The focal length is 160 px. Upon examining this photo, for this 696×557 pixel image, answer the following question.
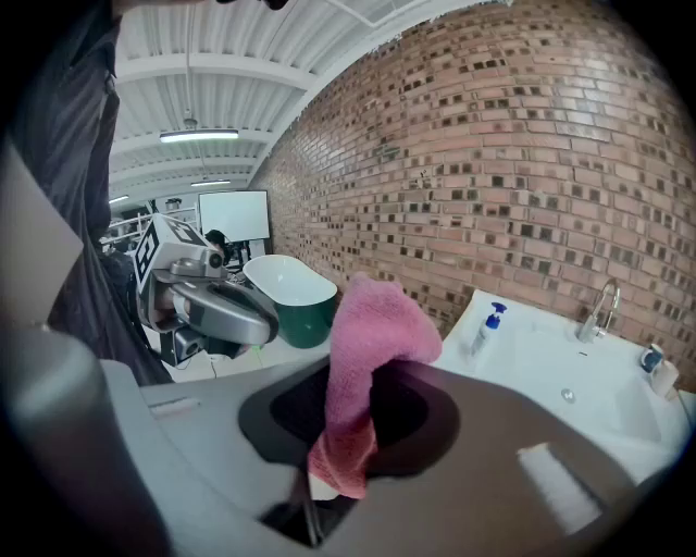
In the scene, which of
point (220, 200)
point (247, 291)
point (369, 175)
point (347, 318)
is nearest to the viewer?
point (347, 318)

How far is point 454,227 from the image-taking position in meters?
0.669

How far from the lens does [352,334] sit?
0.080 meters

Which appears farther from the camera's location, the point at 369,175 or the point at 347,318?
the point at 369,175

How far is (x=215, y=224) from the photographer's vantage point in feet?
8.570

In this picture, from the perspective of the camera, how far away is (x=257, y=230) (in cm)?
308.9

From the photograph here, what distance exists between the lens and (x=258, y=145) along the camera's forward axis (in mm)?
3304

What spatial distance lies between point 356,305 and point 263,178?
4462 millimetres

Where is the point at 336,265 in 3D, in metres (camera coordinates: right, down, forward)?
(-0.126, -0.090, 1.499)

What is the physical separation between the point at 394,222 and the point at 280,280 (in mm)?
1555

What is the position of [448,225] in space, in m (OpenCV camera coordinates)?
(0.461, -0.235, 0.686)

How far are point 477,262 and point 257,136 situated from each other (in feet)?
14.929

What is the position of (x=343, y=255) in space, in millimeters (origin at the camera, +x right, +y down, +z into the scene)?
(-61, -177, 1390)

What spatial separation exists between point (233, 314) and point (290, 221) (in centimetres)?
239.6

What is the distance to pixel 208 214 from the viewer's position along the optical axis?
97.61 inches

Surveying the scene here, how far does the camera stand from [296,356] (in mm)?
1355

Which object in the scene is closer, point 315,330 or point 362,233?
point 362,233

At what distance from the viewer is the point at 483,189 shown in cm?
52.7

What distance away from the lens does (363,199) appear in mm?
1074

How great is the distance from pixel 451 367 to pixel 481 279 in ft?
1.574

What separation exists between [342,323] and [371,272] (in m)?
1.086

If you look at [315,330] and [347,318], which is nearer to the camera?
[347,318]

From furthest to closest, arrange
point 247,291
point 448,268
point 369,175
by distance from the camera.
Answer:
point 369,175 → point 448,268 → point 247,291
